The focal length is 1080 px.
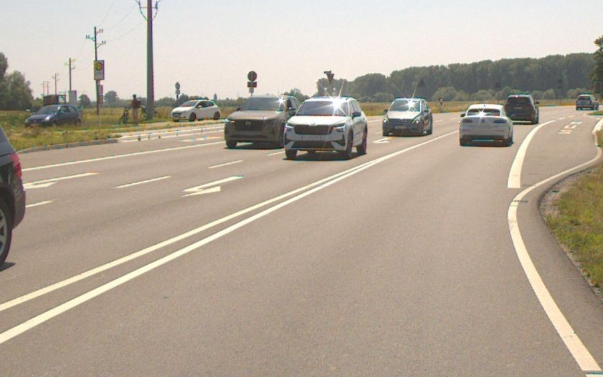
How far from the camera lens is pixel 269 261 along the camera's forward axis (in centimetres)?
1100

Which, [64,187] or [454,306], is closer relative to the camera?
[454,306]

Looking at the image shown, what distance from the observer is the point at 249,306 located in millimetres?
8557

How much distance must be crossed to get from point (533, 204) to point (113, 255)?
796 cm

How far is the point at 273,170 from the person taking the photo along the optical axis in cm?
2540

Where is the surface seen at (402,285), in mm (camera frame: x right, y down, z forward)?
(878, 803, 9428)

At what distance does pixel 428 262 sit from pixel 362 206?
6094 mm

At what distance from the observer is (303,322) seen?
8.09 meters

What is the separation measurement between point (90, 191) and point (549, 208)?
26.5ft

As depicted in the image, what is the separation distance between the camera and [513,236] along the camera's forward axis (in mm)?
12939

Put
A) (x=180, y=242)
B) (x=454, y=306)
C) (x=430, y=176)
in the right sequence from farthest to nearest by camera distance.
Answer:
(x=430, y=176) → (x=180, y=242) → (x=454, y=306)

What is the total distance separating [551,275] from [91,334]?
14.5 ft

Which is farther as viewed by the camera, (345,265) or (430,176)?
(430,176)

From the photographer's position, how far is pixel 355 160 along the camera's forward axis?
96.5ft

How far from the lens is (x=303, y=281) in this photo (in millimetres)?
9705

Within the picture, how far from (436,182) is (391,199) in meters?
3.81

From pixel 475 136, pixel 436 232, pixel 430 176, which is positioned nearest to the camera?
pixel 436 232

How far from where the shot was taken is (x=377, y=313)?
824 centimetres

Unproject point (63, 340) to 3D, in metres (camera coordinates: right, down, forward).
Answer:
(-1.55, 0.94, 7.39)

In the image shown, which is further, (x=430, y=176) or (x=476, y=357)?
(x=430, y=176)

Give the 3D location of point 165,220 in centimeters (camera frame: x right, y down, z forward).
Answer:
(-182, 40, 1492)

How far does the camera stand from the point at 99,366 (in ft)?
21.9

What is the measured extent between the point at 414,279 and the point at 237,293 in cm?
170
